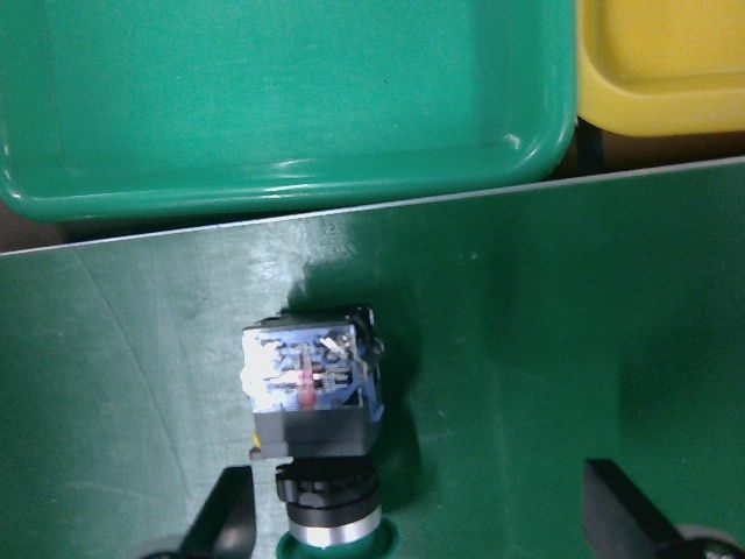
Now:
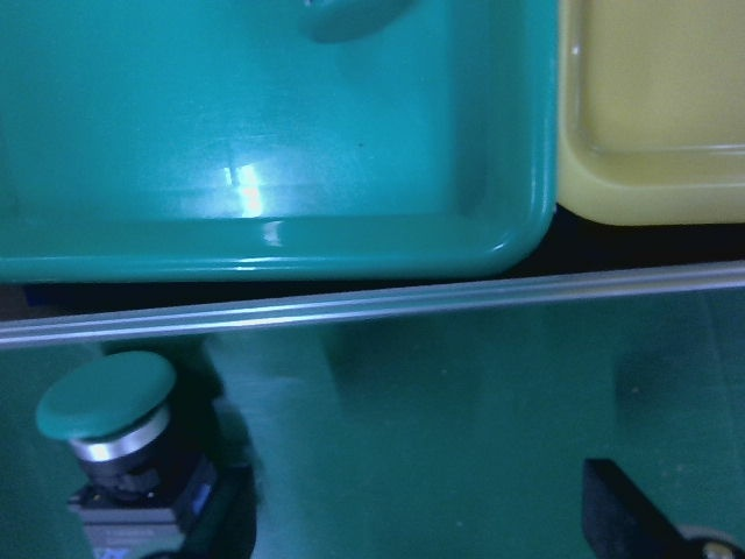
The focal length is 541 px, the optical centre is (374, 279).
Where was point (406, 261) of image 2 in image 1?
[433, 178]
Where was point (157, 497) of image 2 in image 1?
moved
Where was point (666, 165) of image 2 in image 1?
[689, 78]
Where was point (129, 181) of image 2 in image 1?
[170, 127]
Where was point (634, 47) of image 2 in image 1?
out of view
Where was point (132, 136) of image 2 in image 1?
[174, 85]
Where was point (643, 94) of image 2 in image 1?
[662, 16]
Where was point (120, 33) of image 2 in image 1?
out of view
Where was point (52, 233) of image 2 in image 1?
[98, 179]
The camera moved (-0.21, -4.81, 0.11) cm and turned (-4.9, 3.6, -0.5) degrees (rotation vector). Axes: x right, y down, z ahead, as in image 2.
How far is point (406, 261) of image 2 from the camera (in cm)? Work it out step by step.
Same point in image 1: (433, 178)
Lens distortion: small
With the camera's turn undone = (433, 178) rotated by (4.9, -3.6, 0.5) degrees = (401, 130)
Disparity in y = 130 - 261 = -131 px
Pixels from centre = 130 - 279 = -149 px
Depth = (focal length * move down - pixels from centre * move ahead) / disparity = (541 * (-4.81) - (-149) * 0.11) / (-131) = (-2602.21 - (-16.39)) / (-131) = -2585.82 / (-131) = 19.7 cm
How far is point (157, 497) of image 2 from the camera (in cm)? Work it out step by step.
Same point in image 1: it moved, so can't triangulate
Estimated depth: about 17.0 cm
